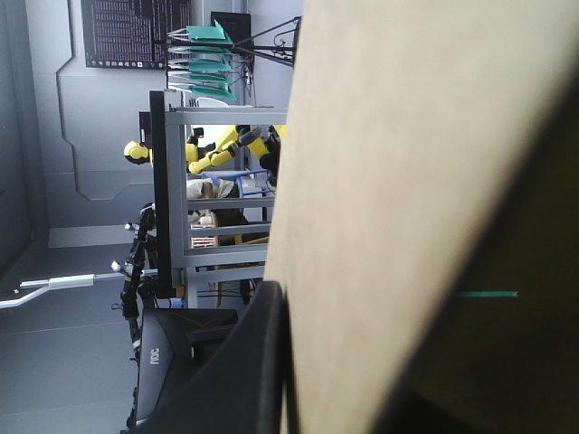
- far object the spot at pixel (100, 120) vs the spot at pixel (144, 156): spot at pixel (100, 120)
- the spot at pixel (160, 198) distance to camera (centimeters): 209
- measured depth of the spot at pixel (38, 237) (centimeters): 668
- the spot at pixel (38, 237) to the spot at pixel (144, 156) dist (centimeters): 279
